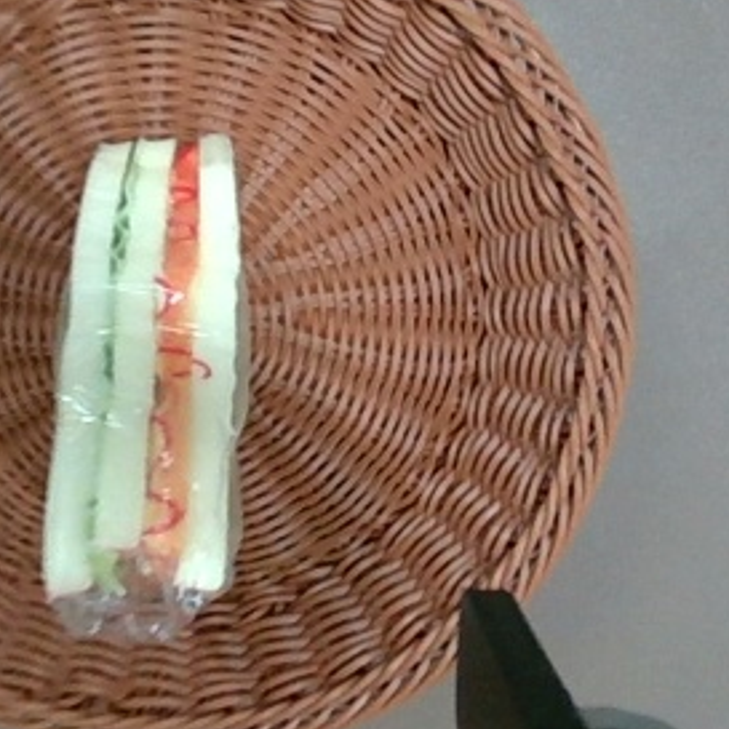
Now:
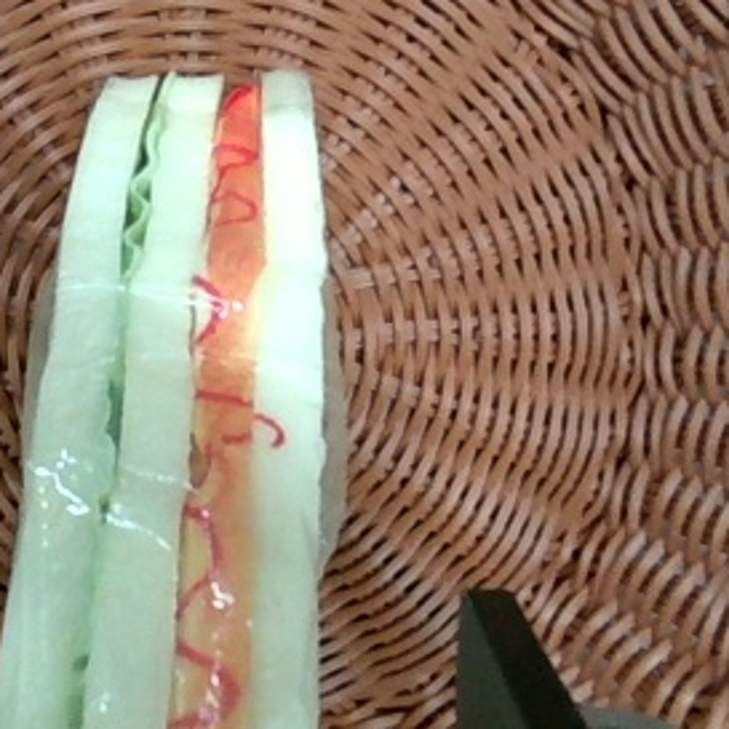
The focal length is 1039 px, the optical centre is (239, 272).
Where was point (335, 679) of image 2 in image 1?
[284, 542]
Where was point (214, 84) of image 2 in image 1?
[169, 146]
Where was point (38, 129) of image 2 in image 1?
[57, 179]
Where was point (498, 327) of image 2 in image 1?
[375, 295]
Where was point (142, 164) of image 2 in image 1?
[123, 204]
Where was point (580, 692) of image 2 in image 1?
[443, 540]
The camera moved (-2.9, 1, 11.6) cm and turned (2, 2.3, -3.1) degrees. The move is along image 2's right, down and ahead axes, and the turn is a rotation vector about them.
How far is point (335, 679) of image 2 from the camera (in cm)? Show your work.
In image 1: (284, 542)
Lens distortion: small
With the camera's turn undone = (284, 542) rotated by (-2, -2.3, 3.1) degrees = (227, 582)
Parallax in x = 227 - 335 = -108 px
Pixels from centre = 227 - 239 = -12 px
Depth = (focal length * move right - pixels from centre * move ahead) / parallax = (1039 * (-2.9) - (-12) * 11.6) / (-108) = (-3013.1 - (-139.2)) / (-108) = -2873.9 / (-108) = 26.6 cm
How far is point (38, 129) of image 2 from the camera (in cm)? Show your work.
In image 1: (57, 179)
Lens distortion: small
With the camera's turn undone = (57, 179) rotated by (-2, -2.3, 3.1) degrees = (19, 204)
Parallax in y = 204 - 129 = 75 px
Pixels from centre = 204 - 272 = -68 px
Depth = (focal length * move down - pixels from centre * move ahead) / parallax = (1039 * 1 - (-68) * 11.6) / 75 = (1039 - (-788.8)) / 75 = 1827.8 / 75 = 24.4 cm
